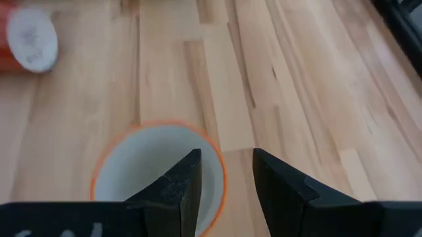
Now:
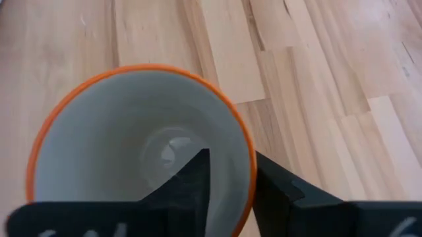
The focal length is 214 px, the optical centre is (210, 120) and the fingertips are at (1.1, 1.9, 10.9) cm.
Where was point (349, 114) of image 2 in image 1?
[323, 162]
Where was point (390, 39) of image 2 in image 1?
[356, 102]
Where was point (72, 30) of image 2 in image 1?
[105, 84]
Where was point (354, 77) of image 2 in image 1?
[327, 132]
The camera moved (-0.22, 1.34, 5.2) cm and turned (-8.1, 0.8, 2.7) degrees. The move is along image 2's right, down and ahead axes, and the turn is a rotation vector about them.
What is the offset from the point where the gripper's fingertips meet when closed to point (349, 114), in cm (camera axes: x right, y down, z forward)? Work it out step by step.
Same point in image 1: (323, 162)
Lens distortion: small
With the camera's turn undone = (323, 162) rotated by (8.1, -0.8, -2.7) degrees = (319, 126)
Disparity in x = 319 - 349 = -30 px
Pixels from centre = 319 - 210 = 109 px
Depth = (focal length * move right - pixels from centre * move ahead) / disparity = (214 * (-0.22) - 109 * 5.2) / (-30) = (-47.08 - 566.8) / (-30) = -613.88 / (-30) = 20.5 cm
Right of the camera: about 13.5 cm
Down from the camera: about -0.6 cm
From the fingertips = (right, down, depth) - fingertips = (13.5, -0.6, 20.5) - (1.1, 1.9, 10.9) = (12.4, -2.5, 9.6) cm
Would closing now pinch that exact spot? no
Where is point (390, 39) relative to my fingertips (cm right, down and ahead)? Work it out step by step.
Same point in image 1: (356, 102)
Lens distortion: small
With the camera's turn undone = (356, 102) rotated by (8.1, -0.8, -2.7) degrees = (353, 64)
Disparity in x = 353 - 390 = -37 px
Pixels from centre = 353 - 210 = 143 px
Depth = (focal length * move right - pixels from centre * move ahead) / disparity = (214 * (-0.22) - 143 * 5.2) / (-37) = (-47.08 - 743.6) / (-37) = -790.68 / (-37) = 21.4 cm
Right of the camera: about 18.2 cm
Down from the camera: about -8.2 cm
From the fingertips = (right, down, depth) - fingertips = (18.2, -8.2, 21.4) - (1.1, 1.9, 10.9) = (17.1, -10.1, 10.5) cm
Would closing now pinch that exact spot? no
